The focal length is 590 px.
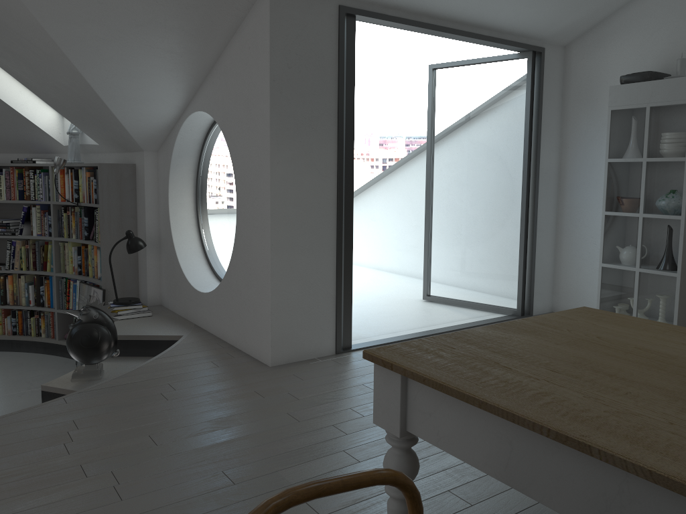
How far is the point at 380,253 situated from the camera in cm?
800

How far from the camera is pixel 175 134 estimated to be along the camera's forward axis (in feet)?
17.1

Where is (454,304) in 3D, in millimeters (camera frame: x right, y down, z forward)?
(1097, 640, 5841)

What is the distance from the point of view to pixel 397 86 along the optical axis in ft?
63.7

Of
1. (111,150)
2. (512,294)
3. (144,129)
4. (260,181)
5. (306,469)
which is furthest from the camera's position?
(512,294)

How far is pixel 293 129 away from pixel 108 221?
2.69 m

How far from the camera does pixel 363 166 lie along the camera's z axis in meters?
19.8

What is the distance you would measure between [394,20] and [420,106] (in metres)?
15.4

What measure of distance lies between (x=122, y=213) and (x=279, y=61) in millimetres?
2769

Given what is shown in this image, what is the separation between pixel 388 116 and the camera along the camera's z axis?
19579mm

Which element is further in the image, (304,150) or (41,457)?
(304,150)

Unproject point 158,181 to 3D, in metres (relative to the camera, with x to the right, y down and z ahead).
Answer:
(-1.75, -0.55, 5.64)

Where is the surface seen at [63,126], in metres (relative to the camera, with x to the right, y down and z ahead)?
(-2.98, -1.20, 6.33)

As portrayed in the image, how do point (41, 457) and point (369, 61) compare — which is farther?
point (369, 61)

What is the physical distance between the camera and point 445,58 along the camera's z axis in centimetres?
1895

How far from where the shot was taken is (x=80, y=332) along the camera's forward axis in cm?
406

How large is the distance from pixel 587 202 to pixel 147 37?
387 centimetres

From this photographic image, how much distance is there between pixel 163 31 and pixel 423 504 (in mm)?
3250

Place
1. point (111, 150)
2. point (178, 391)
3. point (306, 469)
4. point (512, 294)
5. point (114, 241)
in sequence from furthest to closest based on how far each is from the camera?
point (512, 294) > point (111, 150) > point (114, 241) > point (178, 391) > point (306, 469)

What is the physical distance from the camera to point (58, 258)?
630 centimetres

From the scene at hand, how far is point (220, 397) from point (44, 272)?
3881 mm

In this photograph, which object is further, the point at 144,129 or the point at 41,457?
the point at 144,129

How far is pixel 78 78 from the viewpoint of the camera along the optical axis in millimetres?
4311
